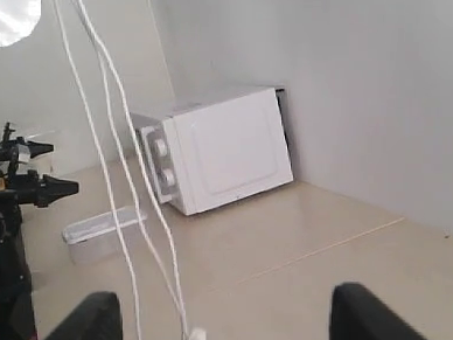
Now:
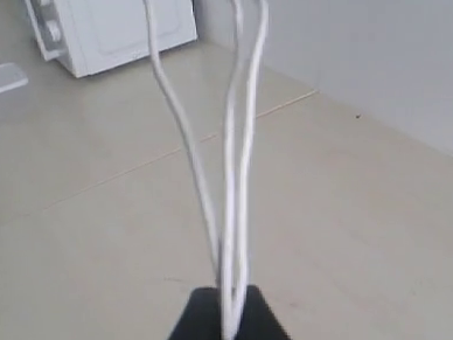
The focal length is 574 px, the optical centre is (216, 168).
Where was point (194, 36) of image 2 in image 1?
[290, 179]
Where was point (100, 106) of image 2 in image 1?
[206, 238]
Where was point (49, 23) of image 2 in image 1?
[165, 171]
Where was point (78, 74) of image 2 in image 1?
[188, 212]
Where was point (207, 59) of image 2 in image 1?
[302, 196]
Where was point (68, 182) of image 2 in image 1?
[175, 298]
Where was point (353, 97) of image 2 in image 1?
[439, 220]
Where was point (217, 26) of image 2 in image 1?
[311, 168]
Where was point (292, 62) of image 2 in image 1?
[380, 193]
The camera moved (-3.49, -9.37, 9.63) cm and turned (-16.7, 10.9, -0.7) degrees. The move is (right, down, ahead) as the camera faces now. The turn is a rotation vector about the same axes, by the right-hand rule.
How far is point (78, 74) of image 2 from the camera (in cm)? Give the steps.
Match in image 1: (188, 212)
Lens distortion: small
With the camera's turn undone = (188, 212) rotated by (16.7, -10.9, 0.7) degrees = (74, 40)
Disparity in y = 40 − 74 = -34 px
Pixels from centre = 40 − 168 = -128 px
Depth = (focal length × move down − pixels from centre × move ahead) / disparity = (574 × (-9.37) − (-128) × 9.63) / (-34) = (-5378.38 − (-1232.64)) / (-34) = -4145.74 / (-34) = 121.9 cm
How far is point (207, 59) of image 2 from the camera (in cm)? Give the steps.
Match in image 1: (302, 196)
Lens distortion: small
With the camera's turn undone = (302, 196) rotated by (16.7, -10.9, 0.7) degrees = (193, 26)
Disparity in y = 26 − 59 = -33 px
Pixels from centre = 26 − 168 = -142 px
Depth = (focal length × move down − pixels from centre × move ahead) / disparity = (574 × (-9.37) − (-142) × 9.63) / (-33) = (-5378.38 − (-1367.46)) / (-33) = -4010.92 / (-33) = 121.5 cm
